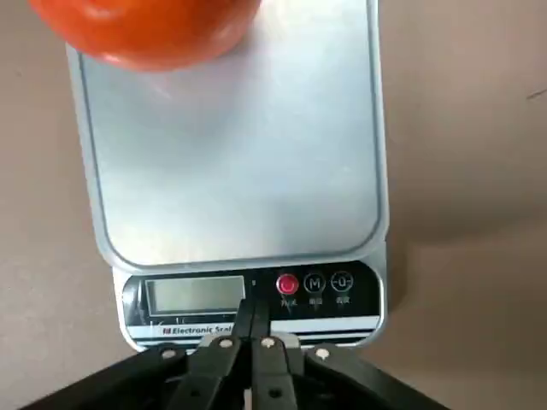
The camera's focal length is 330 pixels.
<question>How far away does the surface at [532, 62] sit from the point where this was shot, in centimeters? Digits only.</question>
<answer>17.9</answer>
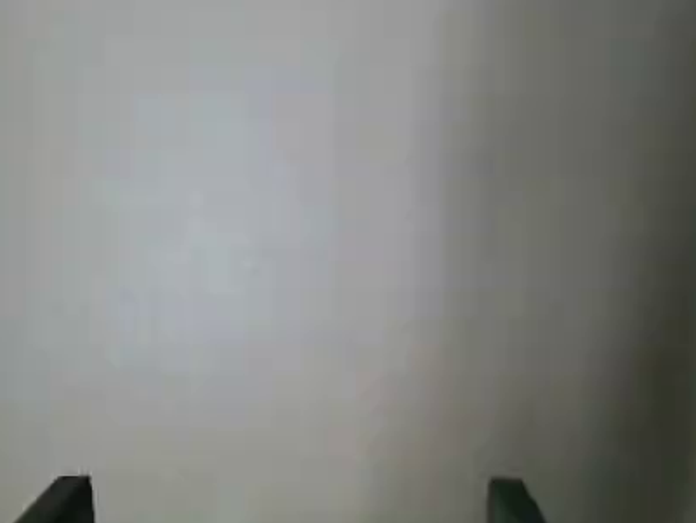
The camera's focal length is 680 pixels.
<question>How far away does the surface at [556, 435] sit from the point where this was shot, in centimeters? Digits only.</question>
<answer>65.5</answer>
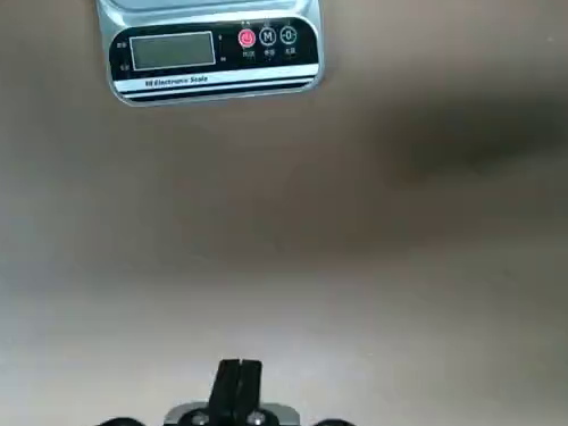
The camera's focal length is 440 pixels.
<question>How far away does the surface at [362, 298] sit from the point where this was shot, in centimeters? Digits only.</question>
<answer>34.7</answer>
